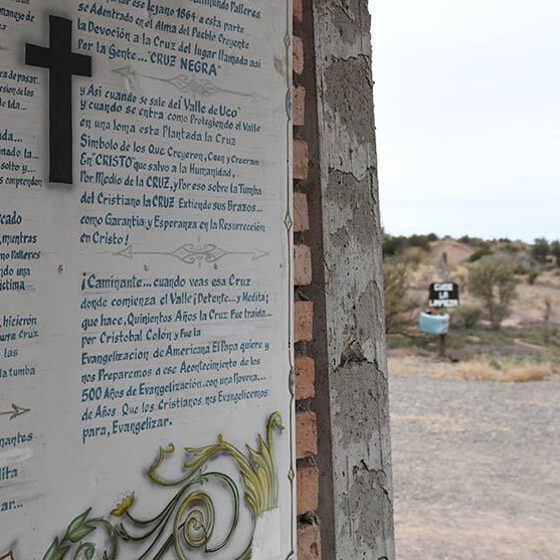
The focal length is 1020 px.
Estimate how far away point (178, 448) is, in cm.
119.4
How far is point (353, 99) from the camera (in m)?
1.456
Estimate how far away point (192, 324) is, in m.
1.222
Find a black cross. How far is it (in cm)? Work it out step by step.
Pixel: (59, 92)
Endpoints: (56, 17), (61, 183)
Size in the image = sqrt((61 - 56)^2 + (183 - 17)^2) = 166 px
Physical size ≈ 18.3 cm
Distance = focal length * physical size / size in the image = 1020 * 18.3 / 166 = 112.4 cm
